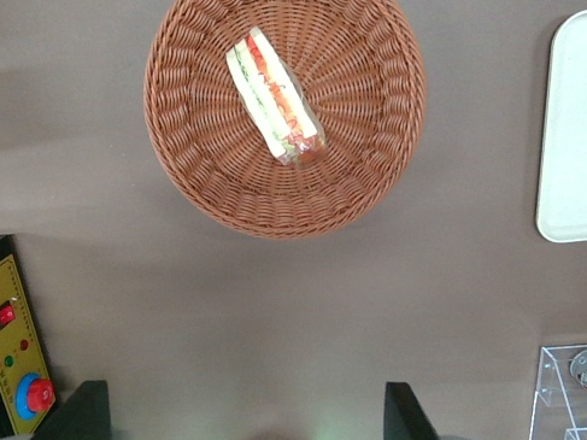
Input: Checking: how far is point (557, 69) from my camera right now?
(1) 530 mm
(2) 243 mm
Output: (1)
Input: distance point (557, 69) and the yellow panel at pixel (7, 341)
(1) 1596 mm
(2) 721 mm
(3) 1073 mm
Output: (2)
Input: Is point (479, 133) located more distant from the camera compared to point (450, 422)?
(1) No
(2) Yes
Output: (1)
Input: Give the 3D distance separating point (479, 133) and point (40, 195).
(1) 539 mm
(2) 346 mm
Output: (1)
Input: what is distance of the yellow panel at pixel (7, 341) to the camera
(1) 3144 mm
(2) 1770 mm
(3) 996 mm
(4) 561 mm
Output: (4)
